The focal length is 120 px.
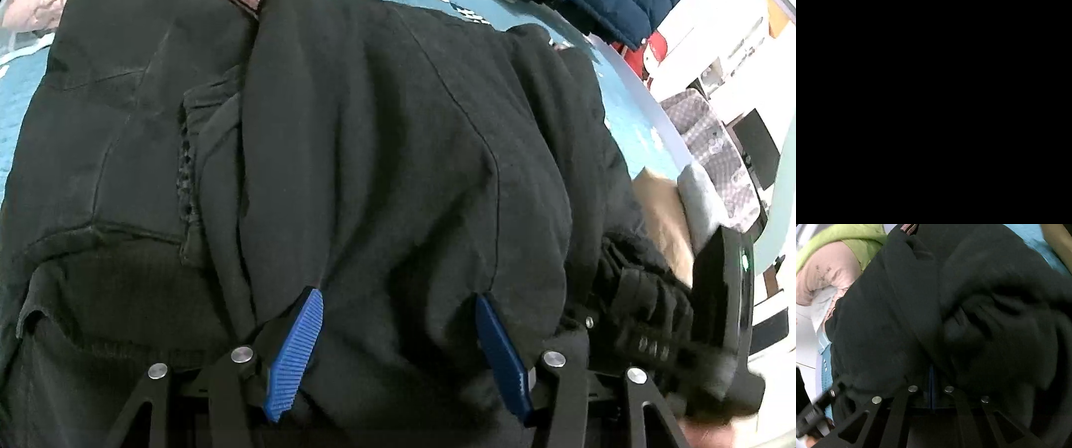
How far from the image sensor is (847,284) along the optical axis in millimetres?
329

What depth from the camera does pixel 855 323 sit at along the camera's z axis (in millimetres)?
137

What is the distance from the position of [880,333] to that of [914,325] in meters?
0.05

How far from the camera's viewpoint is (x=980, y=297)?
0.11 meters

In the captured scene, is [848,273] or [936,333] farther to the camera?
[848,273]

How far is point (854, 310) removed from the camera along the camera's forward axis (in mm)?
142

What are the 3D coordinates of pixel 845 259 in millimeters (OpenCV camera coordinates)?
(-350, -315, 282)

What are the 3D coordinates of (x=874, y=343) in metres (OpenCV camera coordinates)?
(-0.075, 0.009, 0.132)

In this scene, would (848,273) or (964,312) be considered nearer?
(964,312)

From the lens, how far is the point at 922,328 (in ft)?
0.39

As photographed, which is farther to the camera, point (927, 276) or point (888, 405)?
point (927, 276)

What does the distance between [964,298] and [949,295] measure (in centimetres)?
1.7

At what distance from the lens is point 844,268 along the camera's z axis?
29.1 cm

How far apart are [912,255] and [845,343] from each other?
161mm

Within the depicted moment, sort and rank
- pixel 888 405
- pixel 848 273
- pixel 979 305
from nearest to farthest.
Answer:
pixel 888 405 → pixel 979 305 → pixel 848 273

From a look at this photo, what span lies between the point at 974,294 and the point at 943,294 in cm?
3.3

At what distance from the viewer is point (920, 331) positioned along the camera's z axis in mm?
120

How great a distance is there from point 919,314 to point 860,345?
0.09m

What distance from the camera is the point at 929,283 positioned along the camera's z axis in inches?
4.61

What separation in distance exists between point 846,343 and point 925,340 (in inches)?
5.00

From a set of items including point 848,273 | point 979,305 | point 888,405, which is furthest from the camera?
point 848,273

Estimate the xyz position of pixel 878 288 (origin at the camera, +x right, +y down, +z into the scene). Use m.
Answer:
(-0.072, -0.063, 0.129)

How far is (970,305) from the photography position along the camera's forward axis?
0.11 m
